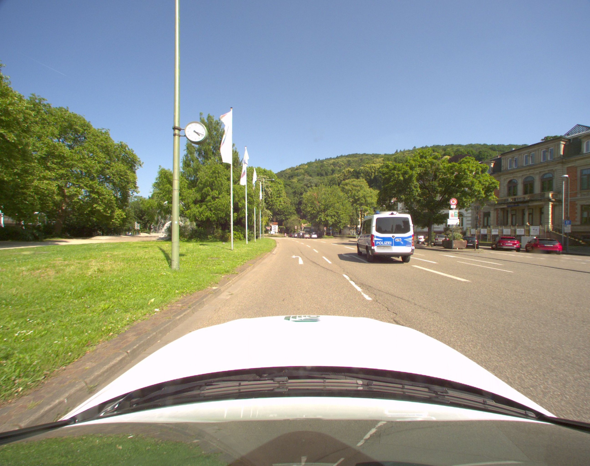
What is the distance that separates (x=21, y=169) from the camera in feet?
81.1

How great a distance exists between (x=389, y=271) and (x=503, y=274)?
4090mm

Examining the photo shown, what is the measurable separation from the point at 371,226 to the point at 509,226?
33130mm

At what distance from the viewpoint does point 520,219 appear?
31.3 metres

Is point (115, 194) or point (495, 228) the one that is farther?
point (115, 194)

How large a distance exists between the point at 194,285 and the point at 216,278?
3.13 ft

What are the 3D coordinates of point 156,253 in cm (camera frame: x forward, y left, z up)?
(1099, 711, -105)

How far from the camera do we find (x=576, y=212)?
26506mm

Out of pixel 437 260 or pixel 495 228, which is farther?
pixel 495 228

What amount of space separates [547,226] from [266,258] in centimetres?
3512

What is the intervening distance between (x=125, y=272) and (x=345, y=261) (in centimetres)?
903

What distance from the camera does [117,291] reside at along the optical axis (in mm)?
4849

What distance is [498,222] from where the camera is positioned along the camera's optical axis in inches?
1343

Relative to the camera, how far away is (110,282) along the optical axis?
536 centimetres

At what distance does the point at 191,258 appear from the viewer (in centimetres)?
987

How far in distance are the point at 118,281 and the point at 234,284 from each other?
2802mm

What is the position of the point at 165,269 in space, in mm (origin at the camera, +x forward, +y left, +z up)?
(7310, 4424, -1249)

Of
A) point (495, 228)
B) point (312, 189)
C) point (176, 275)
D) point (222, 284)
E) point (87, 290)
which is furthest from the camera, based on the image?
point (312, 189)

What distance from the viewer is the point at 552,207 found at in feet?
92.8

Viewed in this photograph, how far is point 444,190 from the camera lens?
21.0 m

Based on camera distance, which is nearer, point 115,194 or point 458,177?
point 458,177

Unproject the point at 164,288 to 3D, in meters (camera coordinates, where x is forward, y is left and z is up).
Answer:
(5.33, 3.24, -1.35)

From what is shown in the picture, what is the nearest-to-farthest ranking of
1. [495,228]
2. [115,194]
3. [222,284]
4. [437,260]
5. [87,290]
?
[87,290] < [222,284] < [437,260] < [495,228] < [115,194]
